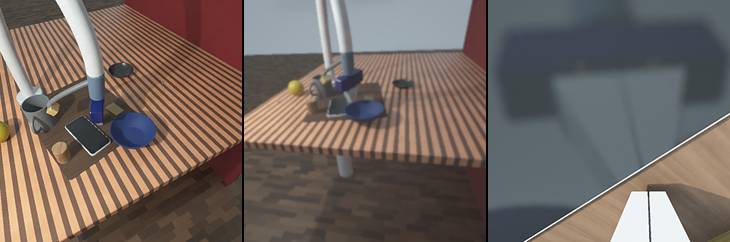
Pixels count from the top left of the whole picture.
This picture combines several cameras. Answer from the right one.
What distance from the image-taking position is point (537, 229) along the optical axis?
12.8 centimetres

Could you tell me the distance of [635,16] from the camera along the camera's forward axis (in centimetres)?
7.6

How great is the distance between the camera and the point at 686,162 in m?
0.120

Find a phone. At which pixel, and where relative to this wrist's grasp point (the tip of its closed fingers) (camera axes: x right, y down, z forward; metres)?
(579, 98), offset (-0.020, -0.033, -0.036)

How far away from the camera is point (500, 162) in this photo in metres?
0.105

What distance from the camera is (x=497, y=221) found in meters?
0.124

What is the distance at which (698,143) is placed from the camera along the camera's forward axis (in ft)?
0.374

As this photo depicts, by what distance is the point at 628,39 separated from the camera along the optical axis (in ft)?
0.261
